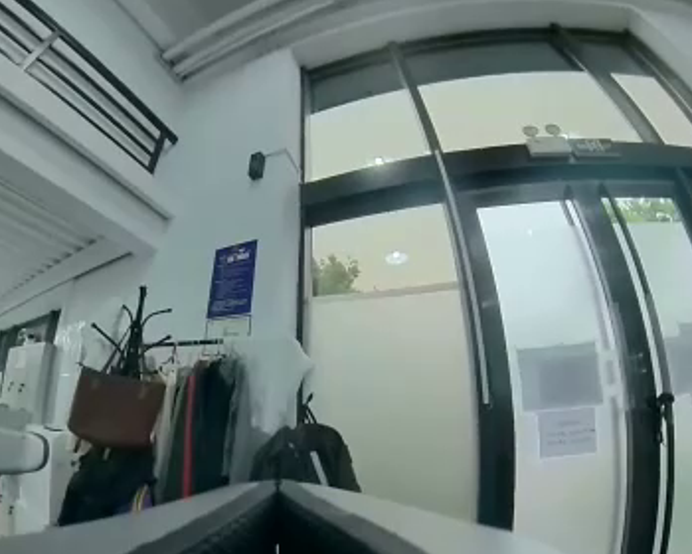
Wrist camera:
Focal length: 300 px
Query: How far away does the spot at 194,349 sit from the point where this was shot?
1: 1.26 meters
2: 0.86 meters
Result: 1
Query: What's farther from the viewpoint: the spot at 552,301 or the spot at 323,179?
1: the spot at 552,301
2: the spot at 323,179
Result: 2
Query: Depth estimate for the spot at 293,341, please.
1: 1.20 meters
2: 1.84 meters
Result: 1
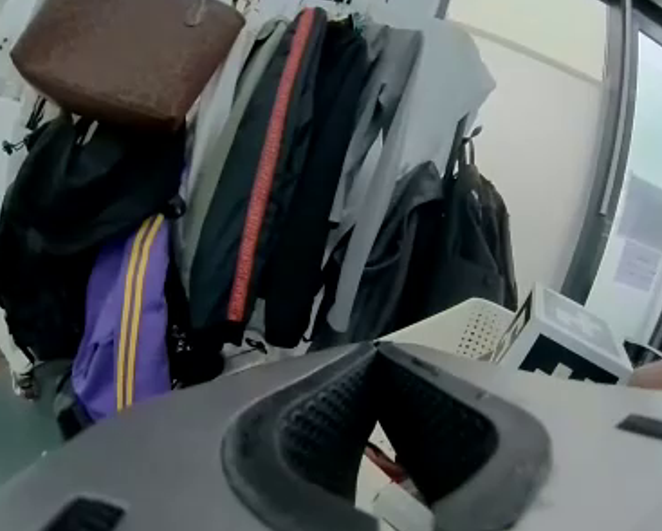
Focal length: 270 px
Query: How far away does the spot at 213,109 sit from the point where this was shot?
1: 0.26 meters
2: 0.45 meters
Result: 2
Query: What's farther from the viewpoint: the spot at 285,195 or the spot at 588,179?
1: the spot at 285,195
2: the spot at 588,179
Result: 2
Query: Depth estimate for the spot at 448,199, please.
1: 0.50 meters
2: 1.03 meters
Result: 1
